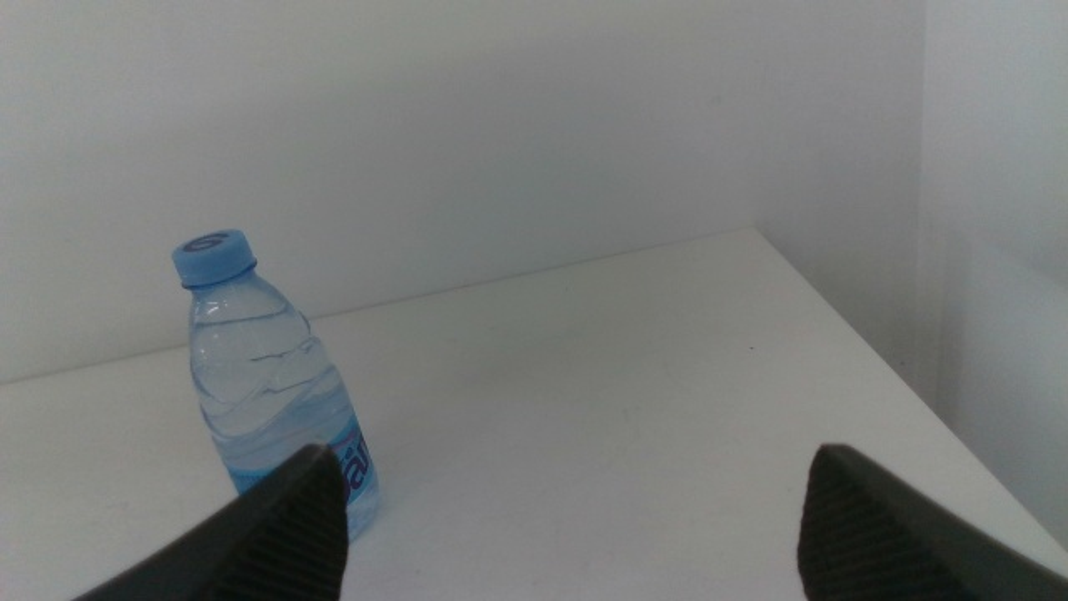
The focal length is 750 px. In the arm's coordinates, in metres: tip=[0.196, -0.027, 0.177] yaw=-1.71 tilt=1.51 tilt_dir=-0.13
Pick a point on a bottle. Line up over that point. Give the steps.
Bottle: pixel (276, 406)
Going straight down, the gripper lands: below the image
Error right in the image ≈ -0.139 m
Error up in the image ≈ 0.195 m
Image right, in the arm's axes = (cos(yaw), sin(yaw)) = (cos(-1.71), sin(-1.71)) = (-0.139, -0.990)
Image up, in the arm's axes = (-sin(yaw), cos(yaw)) = (0.990, -0.139)
Move = error right × image right + error up × image up = -0.139 × (-0.139, -0.990) + 0.195 × (0.990, -0.139) = (0.212, 0.111) m
Target = tip + move = (0.196, -0.027) + (0.212, 0.111) = (0.408, 0.084) m
Distance to move = √(0.212² + 0.111²) = 0.239 m
Lined up to begin with (within 0.02 m)? 0.239 ≥ 0.02, so no
